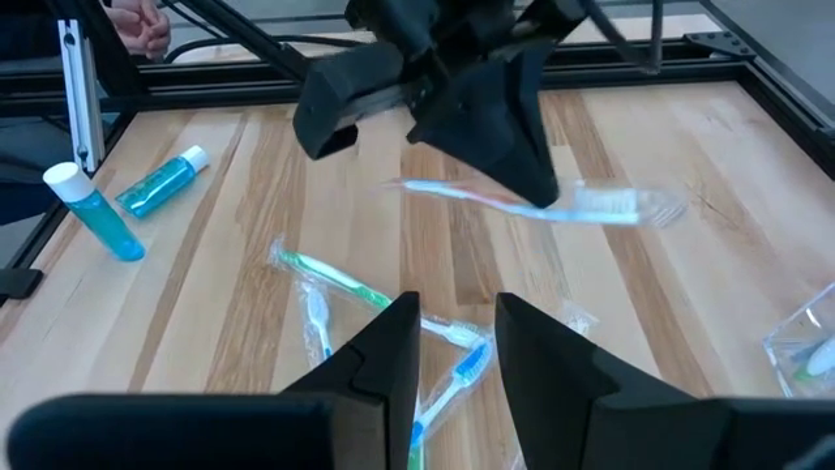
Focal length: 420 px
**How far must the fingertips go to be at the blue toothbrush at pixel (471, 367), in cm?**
The fingertips are 19.3 cm from the blue toothbrush at pixel (471, 367).

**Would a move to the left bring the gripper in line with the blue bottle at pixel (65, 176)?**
yes

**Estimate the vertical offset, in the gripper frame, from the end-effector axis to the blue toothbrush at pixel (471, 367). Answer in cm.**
For the arm to point straight at the blue toothbrush at pixel (471, 367), its up/down shift in the gripper frame is 12.9 cm down.

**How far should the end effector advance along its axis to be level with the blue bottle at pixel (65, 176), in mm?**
It's 198 mm.

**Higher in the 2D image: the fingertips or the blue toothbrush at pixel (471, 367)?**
The fingertips are higher in the 2D image.

